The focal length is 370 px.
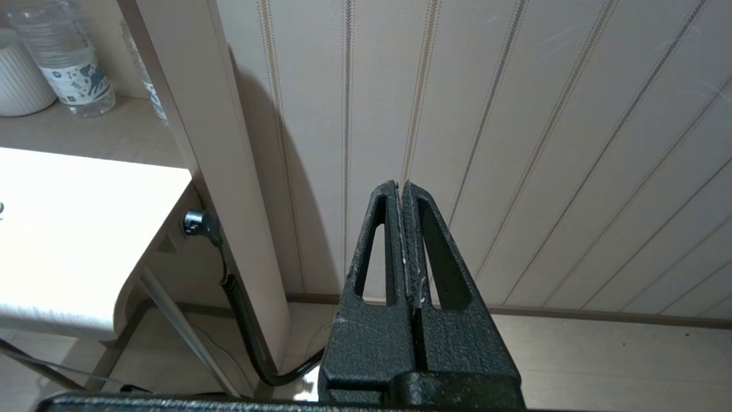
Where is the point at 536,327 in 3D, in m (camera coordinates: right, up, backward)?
(0.525, -0.371, -1.135)

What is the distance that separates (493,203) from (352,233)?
1.036ft

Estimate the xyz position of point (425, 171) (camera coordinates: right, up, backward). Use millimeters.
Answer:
(108, 64, -683)

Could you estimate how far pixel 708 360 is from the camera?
3.511 feet

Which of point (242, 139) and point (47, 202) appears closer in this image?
point (47, 202)

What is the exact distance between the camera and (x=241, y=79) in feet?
1.912

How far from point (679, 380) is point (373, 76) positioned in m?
1.211

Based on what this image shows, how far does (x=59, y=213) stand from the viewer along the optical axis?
42.4 centimetres

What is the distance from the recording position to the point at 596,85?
531 mm

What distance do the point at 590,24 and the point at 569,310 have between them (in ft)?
2.793

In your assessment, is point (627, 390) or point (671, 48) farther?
point (627, 390)

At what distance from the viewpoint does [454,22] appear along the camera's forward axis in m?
0.488

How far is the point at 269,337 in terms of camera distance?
889 mm

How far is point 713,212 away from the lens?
0.694m

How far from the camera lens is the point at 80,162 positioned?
0.482 metres

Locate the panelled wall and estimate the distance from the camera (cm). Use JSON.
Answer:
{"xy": [543, 143], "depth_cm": 61.2}

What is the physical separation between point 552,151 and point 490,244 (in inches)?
10.63

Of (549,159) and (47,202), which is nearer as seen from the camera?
(47,202)
